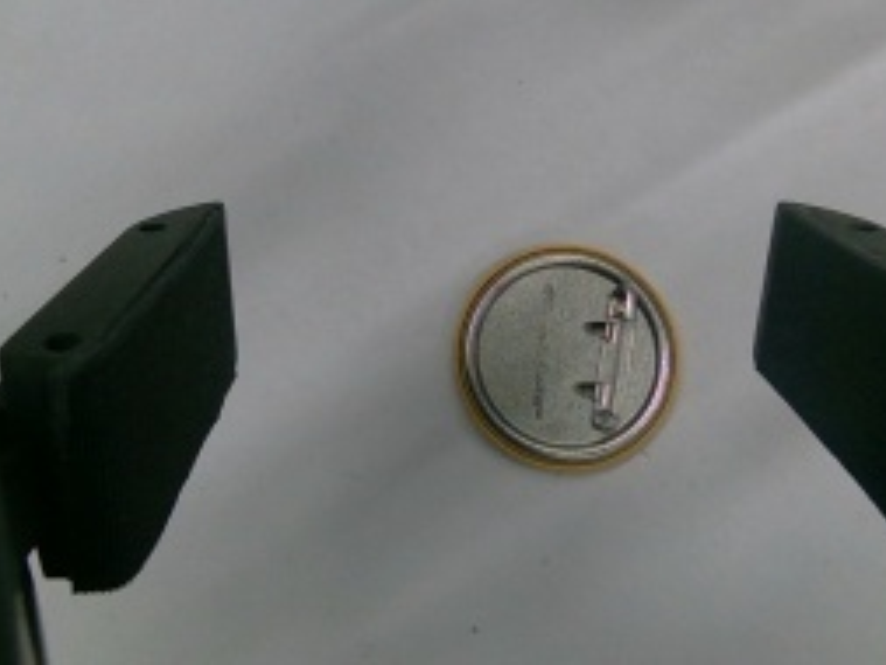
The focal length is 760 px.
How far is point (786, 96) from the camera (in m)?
0.166
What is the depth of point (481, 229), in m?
0.160
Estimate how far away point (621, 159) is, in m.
0.163
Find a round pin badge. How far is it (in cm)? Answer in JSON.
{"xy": [565, 334], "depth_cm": 15.3}
